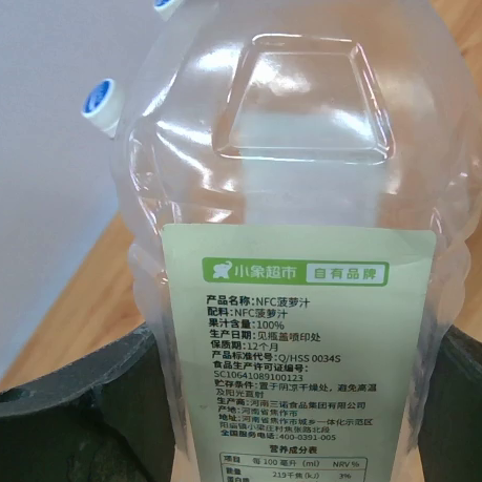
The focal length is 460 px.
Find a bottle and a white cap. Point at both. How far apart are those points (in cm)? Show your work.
Bottle: pixel (295, 125), depth ≈ 8.2 cm
White cap: pixel (103, 105), depth ≈ 27.0 cm
Gap in the image plane ≈ 13.6 cm
Depth gap = 27.0 − 8.2 = 18.8 cm
Straight-line distance = √(gap in the image plane² + depth gap²) = √(13.6² + 18.8²) = 23.2 cm
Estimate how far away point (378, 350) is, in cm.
9.3
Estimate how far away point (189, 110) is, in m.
0.083
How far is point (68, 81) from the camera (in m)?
0.547
